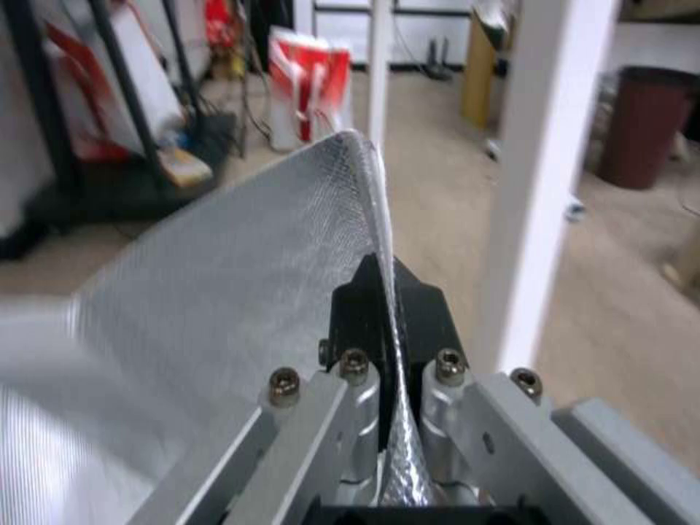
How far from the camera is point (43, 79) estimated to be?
806 mm

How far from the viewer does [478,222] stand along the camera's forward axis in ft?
3.428

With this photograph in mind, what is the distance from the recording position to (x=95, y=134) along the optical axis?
1026 mm

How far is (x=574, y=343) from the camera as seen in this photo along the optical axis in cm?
67.2

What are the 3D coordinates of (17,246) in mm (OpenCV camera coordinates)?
(-784, -31, 825)

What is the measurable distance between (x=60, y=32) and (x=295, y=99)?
0.669 meters

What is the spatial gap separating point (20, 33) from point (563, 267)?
1293mm

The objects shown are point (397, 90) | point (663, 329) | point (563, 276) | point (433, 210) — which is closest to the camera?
point (663, 329)

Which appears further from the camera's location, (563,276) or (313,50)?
(313,50)

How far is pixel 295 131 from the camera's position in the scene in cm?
135.0

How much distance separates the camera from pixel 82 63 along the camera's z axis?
0.860 m

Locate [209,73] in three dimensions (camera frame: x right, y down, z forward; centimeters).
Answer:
(-91.1, -92.1, 226.8)

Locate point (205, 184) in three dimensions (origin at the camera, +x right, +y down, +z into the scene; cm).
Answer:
(-39.8, -16.2, 96.5)

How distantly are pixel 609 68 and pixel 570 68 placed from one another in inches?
54.32

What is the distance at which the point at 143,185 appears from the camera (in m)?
0.943

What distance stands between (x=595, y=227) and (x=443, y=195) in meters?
0.440

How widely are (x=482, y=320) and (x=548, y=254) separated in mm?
71

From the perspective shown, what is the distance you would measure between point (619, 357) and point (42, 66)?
1290 millimetres

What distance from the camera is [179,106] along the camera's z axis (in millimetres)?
1060

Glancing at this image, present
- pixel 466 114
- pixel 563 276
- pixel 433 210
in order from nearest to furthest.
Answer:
pixel 563 276 < pixel 433 210 < pixel 466 114

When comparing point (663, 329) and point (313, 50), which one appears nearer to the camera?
point (663, 329)

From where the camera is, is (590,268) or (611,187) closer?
(590,268)

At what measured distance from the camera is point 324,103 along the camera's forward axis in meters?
1.285
